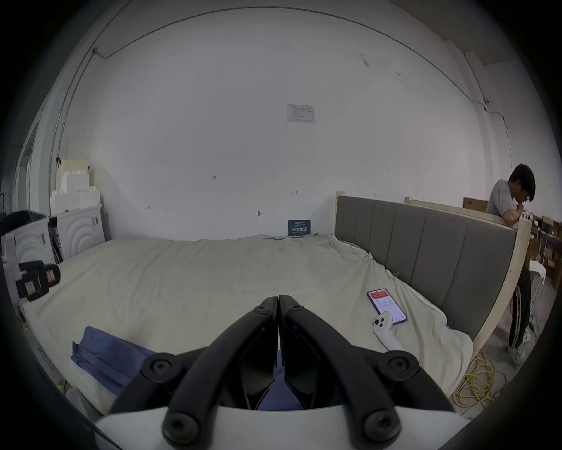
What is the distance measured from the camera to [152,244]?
990 millimetres

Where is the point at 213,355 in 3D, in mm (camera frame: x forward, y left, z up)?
(47, 26, -49)

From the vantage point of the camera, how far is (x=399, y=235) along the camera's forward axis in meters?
0.532

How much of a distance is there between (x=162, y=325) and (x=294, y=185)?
115.2cm

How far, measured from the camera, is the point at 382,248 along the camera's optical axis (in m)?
0.642

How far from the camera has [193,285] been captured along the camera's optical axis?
0.556 meters

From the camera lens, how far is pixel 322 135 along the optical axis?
3.811 ft

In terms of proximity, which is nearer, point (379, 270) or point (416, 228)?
point (416, 228)

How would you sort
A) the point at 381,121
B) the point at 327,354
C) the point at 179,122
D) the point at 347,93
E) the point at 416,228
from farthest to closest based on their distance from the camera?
1. the point at 381,121
2. the point at 347,93
3. the point at 179,122
4. the point at 416,228
5. the point at 327,354

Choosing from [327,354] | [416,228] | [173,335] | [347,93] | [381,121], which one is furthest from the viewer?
[381,121]

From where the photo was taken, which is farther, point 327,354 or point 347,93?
point 347,93

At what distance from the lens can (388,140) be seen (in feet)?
3.973

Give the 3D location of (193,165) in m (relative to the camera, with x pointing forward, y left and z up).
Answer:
(1.113, 0.676, 0.457)

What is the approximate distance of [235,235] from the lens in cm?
125.3

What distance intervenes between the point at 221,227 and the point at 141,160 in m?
0.973

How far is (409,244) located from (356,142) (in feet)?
3.475

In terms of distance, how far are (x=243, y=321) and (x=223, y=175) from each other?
1231 mm

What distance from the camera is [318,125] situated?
114.2cm

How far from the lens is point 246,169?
1.165 metres

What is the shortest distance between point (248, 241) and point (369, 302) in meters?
0.836

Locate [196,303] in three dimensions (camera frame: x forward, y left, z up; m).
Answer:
(0.464, 0.279, -0.255)

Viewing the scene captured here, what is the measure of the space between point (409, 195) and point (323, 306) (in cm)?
157.6

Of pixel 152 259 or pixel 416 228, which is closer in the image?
pixel 416 228
